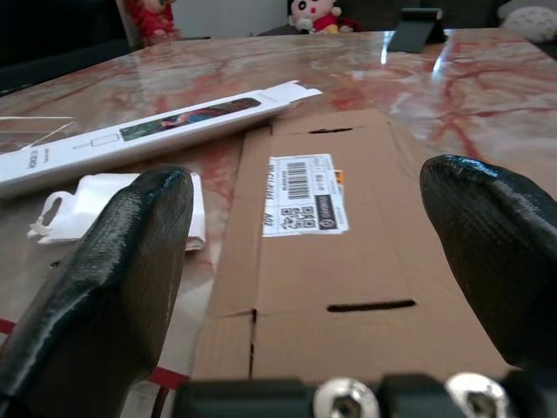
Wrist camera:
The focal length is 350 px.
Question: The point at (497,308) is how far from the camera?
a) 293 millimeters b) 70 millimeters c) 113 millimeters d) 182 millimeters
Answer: b) 70 millimeters

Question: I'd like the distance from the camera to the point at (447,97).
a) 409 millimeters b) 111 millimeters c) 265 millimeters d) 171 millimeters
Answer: a) 409 millimeters

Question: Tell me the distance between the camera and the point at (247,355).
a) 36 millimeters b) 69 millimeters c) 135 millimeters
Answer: c) 135 millimeters

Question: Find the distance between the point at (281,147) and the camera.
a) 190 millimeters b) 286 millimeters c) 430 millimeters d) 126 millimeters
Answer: b) 286 millimeters

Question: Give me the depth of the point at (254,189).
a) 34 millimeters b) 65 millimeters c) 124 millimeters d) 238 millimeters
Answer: d) 238 millimeters

